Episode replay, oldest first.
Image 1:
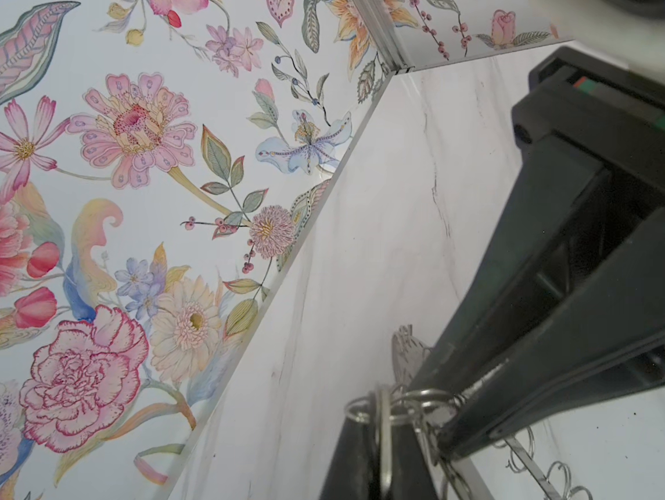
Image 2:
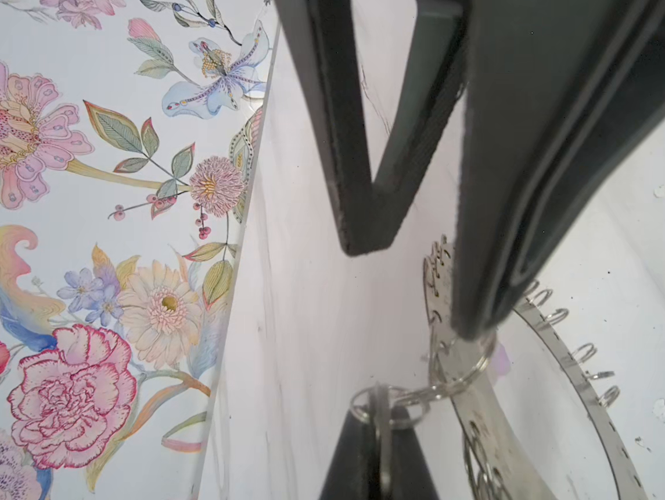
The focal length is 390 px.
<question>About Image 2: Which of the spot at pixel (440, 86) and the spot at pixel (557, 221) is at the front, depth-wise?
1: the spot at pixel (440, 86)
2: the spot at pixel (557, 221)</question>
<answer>2</answer>
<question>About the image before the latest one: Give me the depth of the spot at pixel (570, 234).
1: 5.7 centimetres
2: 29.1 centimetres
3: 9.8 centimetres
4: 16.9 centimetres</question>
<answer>3</answer>
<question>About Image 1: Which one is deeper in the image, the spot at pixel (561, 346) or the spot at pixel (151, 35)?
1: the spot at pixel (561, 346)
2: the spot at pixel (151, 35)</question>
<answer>2</answer>
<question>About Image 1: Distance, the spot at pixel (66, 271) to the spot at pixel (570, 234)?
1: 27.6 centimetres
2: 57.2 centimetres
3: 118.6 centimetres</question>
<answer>2</answer>
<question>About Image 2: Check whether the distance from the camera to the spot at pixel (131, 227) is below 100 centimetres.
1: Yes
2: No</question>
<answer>1</answer>
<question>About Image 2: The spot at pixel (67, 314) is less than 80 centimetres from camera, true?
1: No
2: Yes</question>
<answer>2</answer>
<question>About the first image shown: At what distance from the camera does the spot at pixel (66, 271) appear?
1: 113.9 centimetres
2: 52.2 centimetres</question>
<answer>2</answer>
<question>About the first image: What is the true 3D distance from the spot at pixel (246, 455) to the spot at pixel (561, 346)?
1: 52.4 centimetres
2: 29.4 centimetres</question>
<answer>1</answer>
